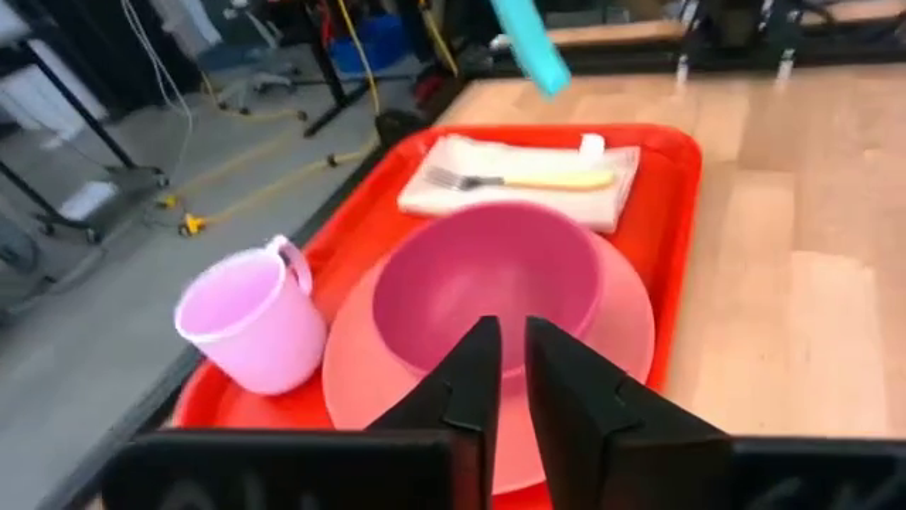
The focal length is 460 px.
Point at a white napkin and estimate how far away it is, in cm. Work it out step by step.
Pixel: (460, 155)
Endpoints: (414, 175), (628, 190)
Apparent size = sqrt((628 - 414)**2 + (190 - 175)**2) = 215 px
True size ~ 23.0 cm
Distance from the camera = focal length * true size / apparent size = 460 * 23.0 / 215 = 49.2 cm
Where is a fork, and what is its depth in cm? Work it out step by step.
Pixel: (568, 182)
Endpoints: (428, 178), (612, 181)
Apparent size = sqrt((612 - 428)**2 + (181 - 178)**2) = 184 px
True size ~ 19.8 cm
Distance from the camera = focal length * true size / apparent size = 460 * 19.8 / 184 = 49.5 cm
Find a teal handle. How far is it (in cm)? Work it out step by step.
Pixel: (540, 58)
Endpoints: (515, 52), (546, 35)
Apparent size = sqrt((546 - 515)**2 + (52 - 35)**2) = 35 px
True size ~ 1.9 cm
Distance from the camera = focal length * true size / apparent size = 460 * 1.9 / 35 = 25.0 cm
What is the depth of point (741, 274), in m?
0.348
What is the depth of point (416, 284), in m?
0.343
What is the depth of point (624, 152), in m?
0.462
